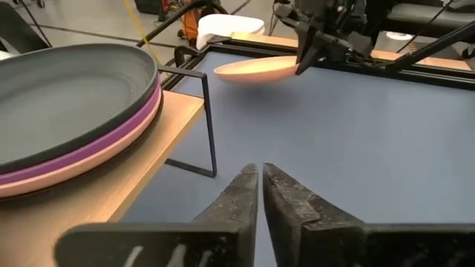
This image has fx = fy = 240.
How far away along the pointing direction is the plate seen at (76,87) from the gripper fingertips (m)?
0.156
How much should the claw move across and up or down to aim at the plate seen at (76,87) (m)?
0.182 left / 0.018 up
